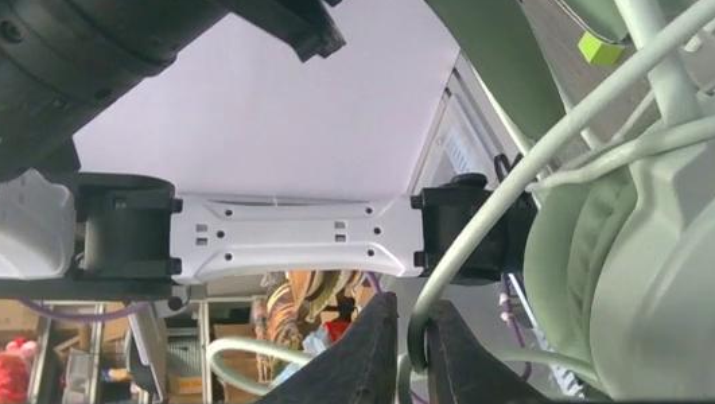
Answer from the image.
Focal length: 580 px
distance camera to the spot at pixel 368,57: 739 mm
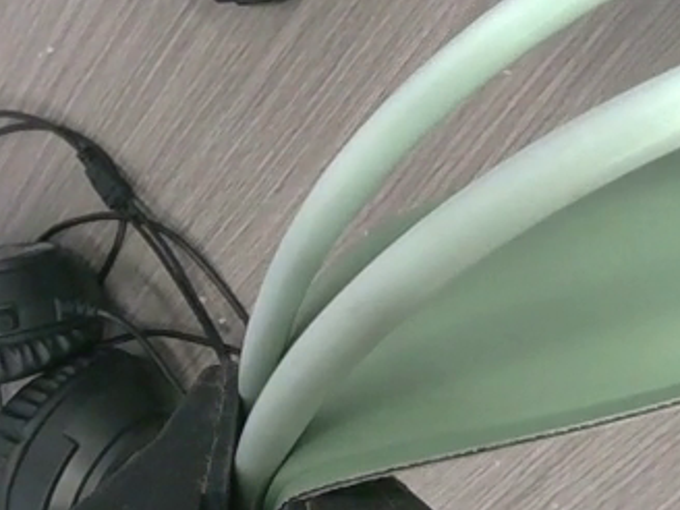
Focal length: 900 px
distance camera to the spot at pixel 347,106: 399 mm
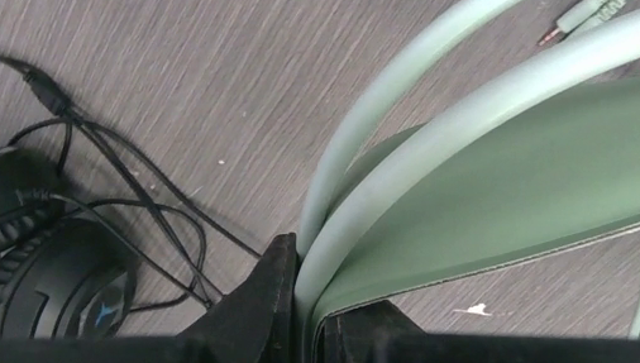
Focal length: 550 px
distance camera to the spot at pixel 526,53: 293 mm
